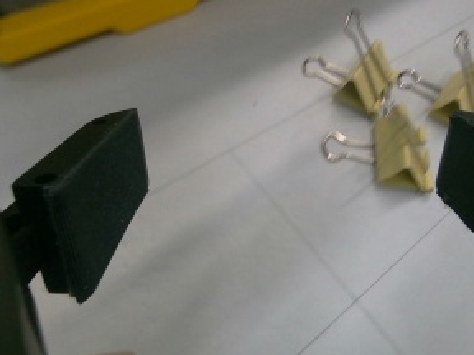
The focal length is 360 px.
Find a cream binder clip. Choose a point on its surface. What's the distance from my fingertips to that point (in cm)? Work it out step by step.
Where the fingertips would meet: at (285, 144), depth ~ 10.8 cm
Cream binder clip: at (399, 160), depth ~ 17.2 cm
Ahead = object depth - fingertip depth = 17.2 - 10.8 = 6.4 cm
Right of the fingertips ~ 5.8 cm
Down from the fingertips ~ 0.5 cm
Total distance = sqrt(ahead**2 + right**2 + down**2) = sqrt(6.4**2 + 5.8**2 + 0.5**2) = 8.7 cm
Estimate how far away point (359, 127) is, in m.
0.202
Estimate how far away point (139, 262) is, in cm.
14.9
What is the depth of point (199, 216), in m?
0.163
